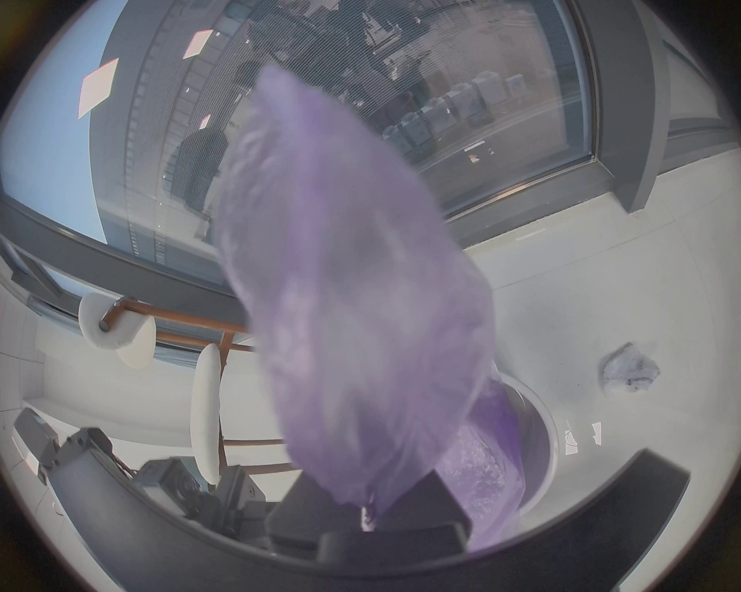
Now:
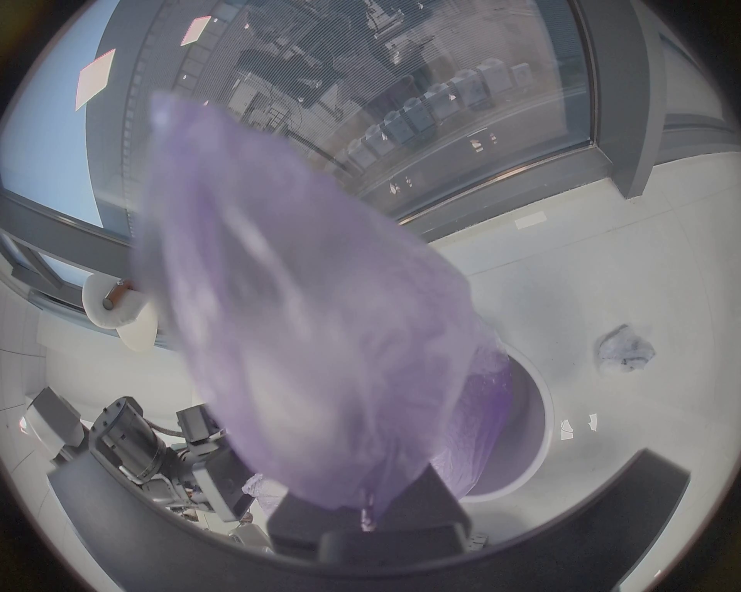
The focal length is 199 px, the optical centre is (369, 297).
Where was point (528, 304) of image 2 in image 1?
[531, 325]
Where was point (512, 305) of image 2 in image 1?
[515, 326]
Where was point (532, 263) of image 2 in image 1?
[535, 283]
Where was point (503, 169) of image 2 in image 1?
[503, 186]
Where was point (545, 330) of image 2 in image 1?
[548, 352]
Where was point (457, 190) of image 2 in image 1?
[457, 208]
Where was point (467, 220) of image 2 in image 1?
[467, 239]
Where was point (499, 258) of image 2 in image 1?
[501, 279]
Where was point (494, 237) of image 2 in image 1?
[495, 256]
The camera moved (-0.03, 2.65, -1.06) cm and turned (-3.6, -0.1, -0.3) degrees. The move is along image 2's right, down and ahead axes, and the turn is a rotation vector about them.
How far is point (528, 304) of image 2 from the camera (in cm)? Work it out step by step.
In image 1: (531, 325)
Lens distortion: too large to triangulate
Depth by eye ~ 37.2 cm
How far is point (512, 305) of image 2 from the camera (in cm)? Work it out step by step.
In image 1: (515, 326)
Lens distortion: too large to triangulate
Depth by eye ~ 39.4 cm
